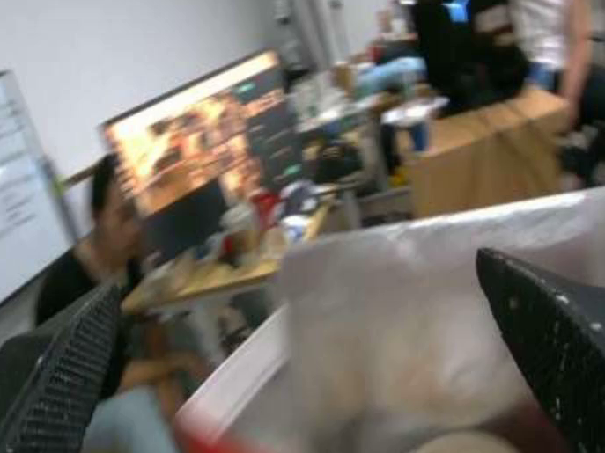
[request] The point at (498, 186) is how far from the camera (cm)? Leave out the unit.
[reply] 152
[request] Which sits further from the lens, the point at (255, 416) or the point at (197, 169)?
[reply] point at (197, 169)
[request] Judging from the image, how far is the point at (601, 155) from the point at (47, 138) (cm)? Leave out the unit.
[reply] 305
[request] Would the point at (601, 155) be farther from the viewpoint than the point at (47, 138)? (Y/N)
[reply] N
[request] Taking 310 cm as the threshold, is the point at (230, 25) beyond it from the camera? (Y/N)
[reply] Y
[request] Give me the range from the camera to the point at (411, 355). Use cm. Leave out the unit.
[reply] 38
